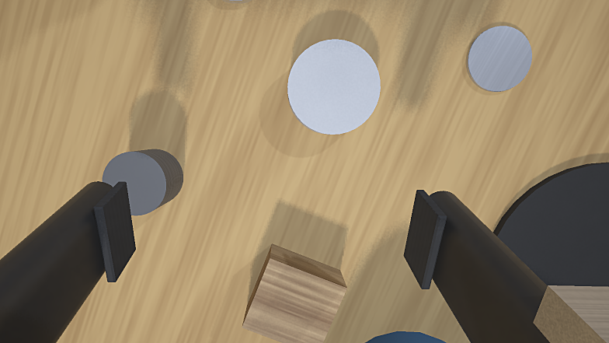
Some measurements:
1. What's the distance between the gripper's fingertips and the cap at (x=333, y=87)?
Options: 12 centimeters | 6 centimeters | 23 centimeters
6 centimeters
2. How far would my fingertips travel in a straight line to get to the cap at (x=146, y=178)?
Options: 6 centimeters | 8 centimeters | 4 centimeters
6 centimeters
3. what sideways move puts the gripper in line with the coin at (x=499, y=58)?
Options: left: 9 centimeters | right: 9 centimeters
right: 9 centimeters
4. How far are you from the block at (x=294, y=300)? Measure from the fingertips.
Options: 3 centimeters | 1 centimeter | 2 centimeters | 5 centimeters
5 centimeters
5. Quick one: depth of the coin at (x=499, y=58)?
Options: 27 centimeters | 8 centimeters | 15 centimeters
15 centimeters
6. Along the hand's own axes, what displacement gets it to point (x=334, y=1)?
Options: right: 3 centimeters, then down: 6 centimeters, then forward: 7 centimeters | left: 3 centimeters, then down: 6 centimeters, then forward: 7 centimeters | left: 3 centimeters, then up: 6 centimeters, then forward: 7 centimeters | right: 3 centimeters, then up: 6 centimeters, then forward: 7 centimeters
right: 3 centimeters, then up: 6 centimeters, then forward: 7 centimeters
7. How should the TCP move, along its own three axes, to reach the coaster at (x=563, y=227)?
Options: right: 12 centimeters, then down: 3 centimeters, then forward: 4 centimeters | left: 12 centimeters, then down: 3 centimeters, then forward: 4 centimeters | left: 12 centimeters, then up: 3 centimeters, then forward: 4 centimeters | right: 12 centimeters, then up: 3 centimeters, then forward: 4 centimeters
right: 12 centimeters, then down: 3 centimeters, then forward: 4 centimeters
